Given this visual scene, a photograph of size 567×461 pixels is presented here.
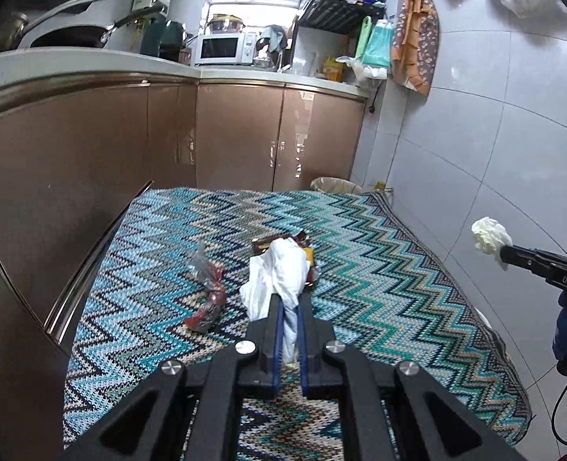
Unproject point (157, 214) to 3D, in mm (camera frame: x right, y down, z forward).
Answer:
(-242, -31, 413)

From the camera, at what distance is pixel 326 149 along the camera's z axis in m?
1.280

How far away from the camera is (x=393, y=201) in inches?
45.34

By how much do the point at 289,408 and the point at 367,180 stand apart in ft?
3.977

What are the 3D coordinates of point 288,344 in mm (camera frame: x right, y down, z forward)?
(2, 56, 107)

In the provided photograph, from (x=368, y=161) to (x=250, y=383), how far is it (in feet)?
4.149

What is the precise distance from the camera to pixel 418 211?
0.956m

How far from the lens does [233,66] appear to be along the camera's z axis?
1.382 meters

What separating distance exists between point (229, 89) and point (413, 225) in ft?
3.671

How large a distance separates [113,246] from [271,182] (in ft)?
3.634

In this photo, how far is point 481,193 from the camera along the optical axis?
23.33 inches

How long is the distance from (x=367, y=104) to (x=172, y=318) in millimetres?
1315

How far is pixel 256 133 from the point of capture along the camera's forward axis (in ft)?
3.922

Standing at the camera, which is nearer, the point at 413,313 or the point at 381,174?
the point at 413,313

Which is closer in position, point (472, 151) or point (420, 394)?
point (420, 394)

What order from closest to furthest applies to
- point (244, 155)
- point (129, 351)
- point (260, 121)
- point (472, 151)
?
1. point (129, 351)
2. point (472, 151)
3. point (260, 121)
4. point (244, 155)

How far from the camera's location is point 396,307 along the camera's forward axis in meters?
0.297

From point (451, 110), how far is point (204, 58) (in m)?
1.577

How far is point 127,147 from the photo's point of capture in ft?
1.572

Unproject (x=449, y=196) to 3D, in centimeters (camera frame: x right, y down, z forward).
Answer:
(63.9, -13.8, 75.5)

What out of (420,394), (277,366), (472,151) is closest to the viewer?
(420,394)

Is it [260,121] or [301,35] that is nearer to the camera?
[260,121]

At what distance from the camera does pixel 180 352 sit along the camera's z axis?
208 mm
